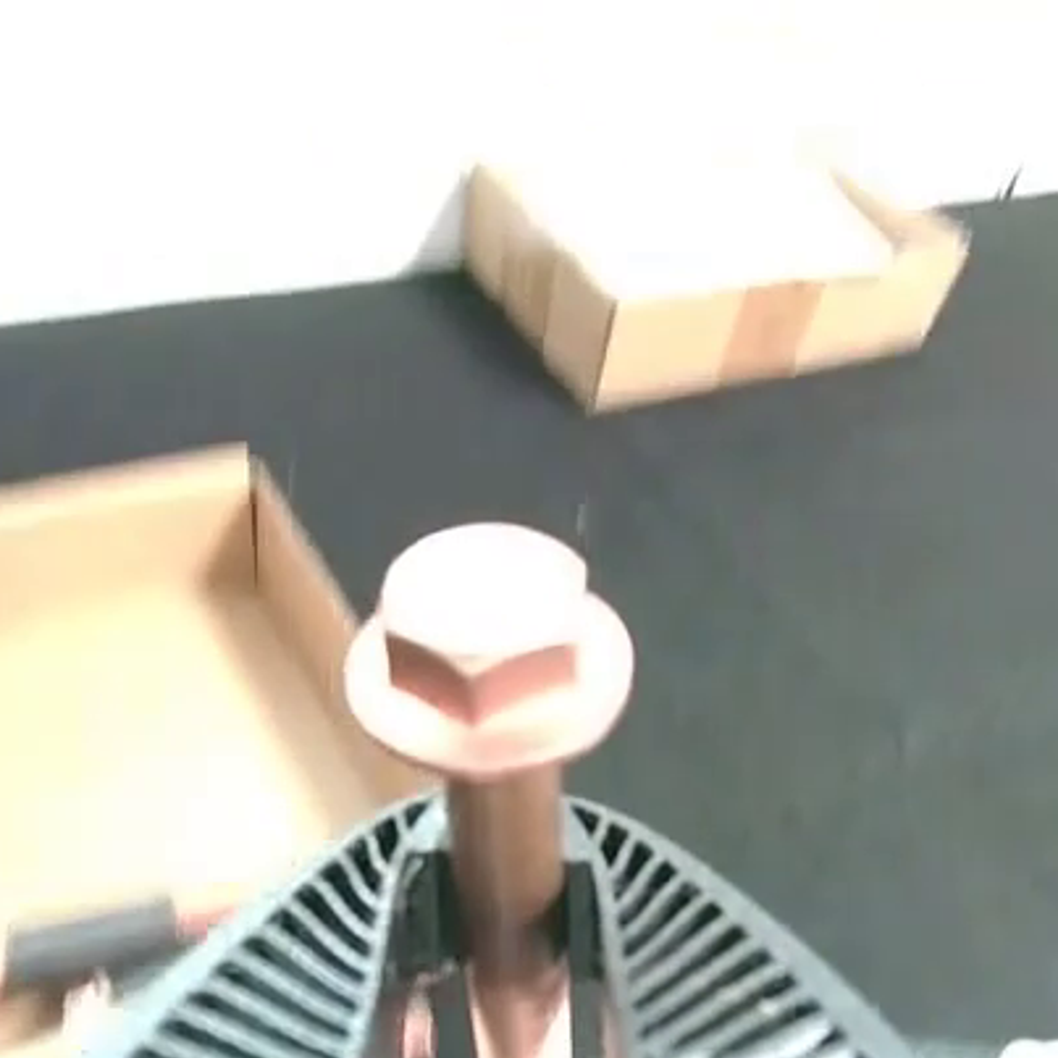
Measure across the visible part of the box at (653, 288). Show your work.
True size ≈ 23.3 cm
Opposite edges: (484, 288), (949, 288)
Apparent size = 949 - 484 = 465 px
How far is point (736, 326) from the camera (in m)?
0.543
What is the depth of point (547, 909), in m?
0.113
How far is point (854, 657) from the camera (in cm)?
40.5
